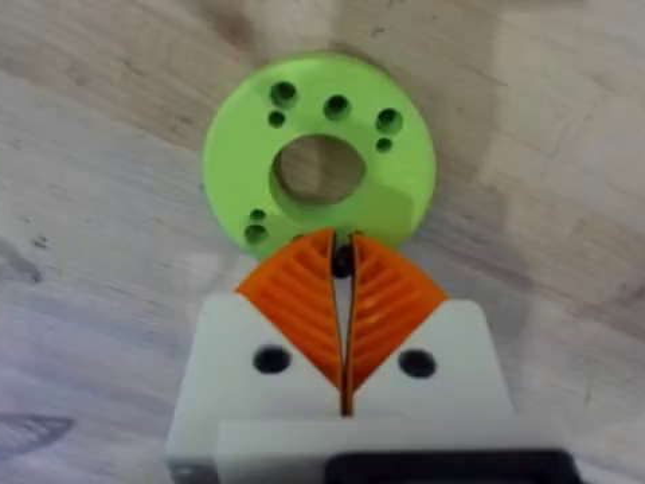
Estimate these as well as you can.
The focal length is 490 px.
Pick the nearer of the spot at pixel (8, 381) and the spot at pixel (257, 41).
Answer:
The spot at pixel (257, 41) is closer.
Along the viewing direction, how far away is the spot at pixel (135, 90)?
Answer:
Maybe 19.2 cm.
Is it the spot at pixel (129, 272) or the spot at pixel (475, 141) that's farther from the camera?
Answer:
Farther: the spot at pixel (129, 272)
What distance is the spot at pixel (7, 401) from the camera at?
Answer:
It's 28.0 cm away.
How much distance separates the camera from the spot at pixel (585, 141)?
Answer:
19.7 cm, roughly.
Length of the straight line joining the spot at pixel (7, 401) and the spot at pixel (257, 41)?
Answer:
Roughly 24.5 cm.
